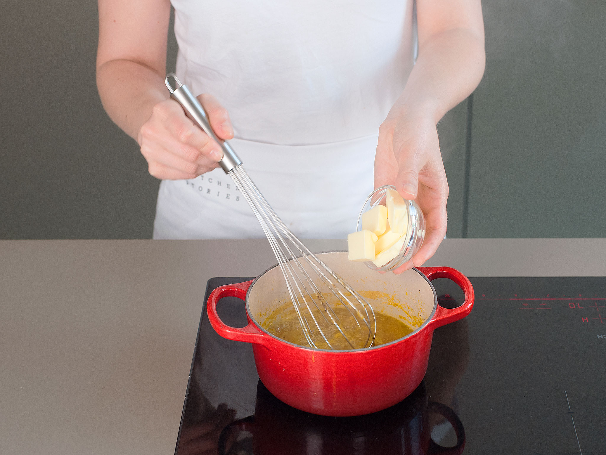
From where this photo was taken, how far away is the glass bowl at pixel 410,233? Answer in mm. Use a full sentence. From where the picture was taken, the glass bowl at pixel 410,233 is about 699 millimeters away.
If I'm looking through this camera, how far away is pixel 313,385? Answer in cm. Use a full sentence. Pixel 313,385 lies at roughly 65.6 centimeters from the camera.
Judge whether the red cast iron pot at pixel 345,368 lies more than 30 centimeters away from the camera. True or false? True.
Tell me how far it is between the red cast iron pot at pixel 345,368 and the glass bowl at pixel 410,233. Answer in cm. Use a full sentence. The real-world distance between the red cast iron pot at pixel 345,368 and the glass bowl at pixel 410,233 is approximately 13.7 centimeters.
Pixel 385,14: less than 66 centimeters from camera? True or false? False.
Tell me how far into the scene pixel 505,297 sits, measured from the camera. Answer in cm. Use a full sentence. Pixel 505,297 has a depth from the camera of 83.4 centimeters.
